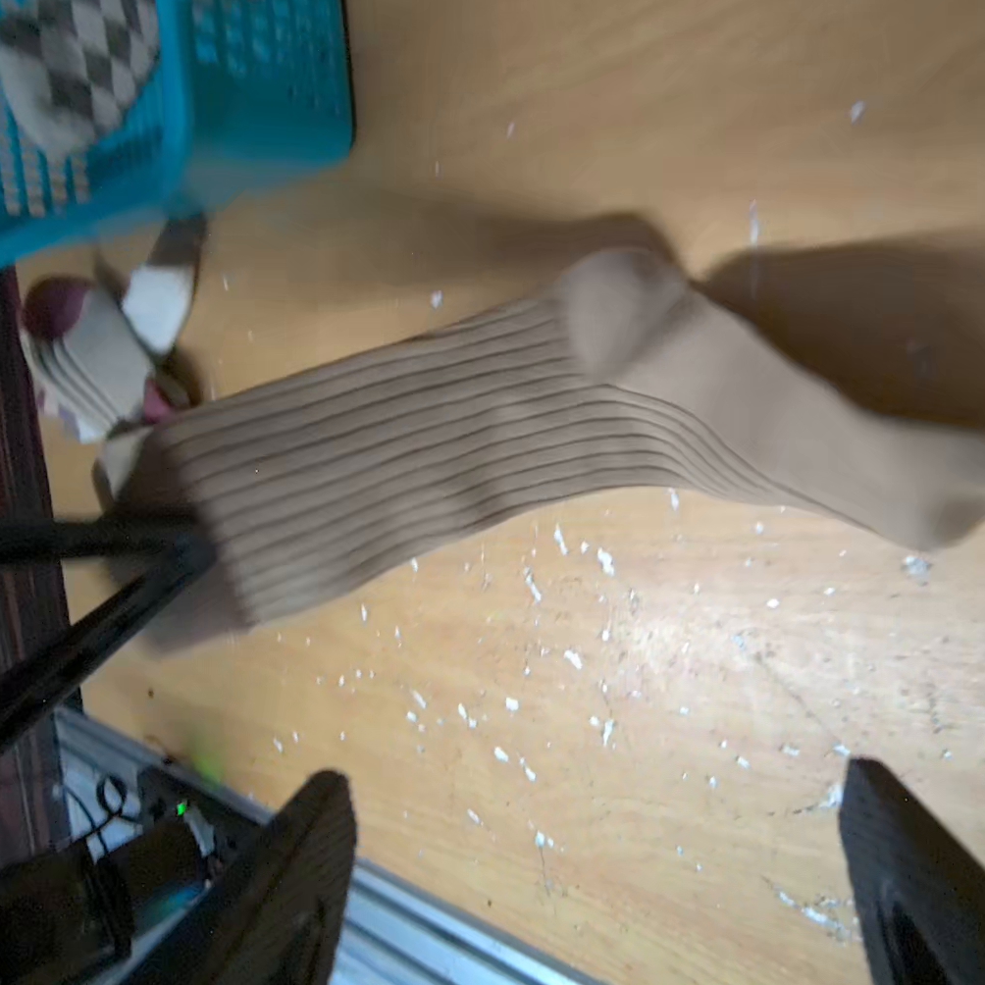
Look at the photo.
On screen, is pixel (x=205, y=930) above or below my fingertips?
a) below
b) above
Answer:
a) below
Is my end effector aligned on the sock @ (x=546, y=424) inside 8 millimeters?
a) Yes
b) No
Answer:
b) No
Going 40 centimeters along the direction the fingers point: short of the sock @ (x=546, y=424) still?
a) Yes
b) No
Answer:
b) No
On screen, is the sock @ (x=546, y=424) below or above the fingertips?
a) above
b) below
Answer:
a) above
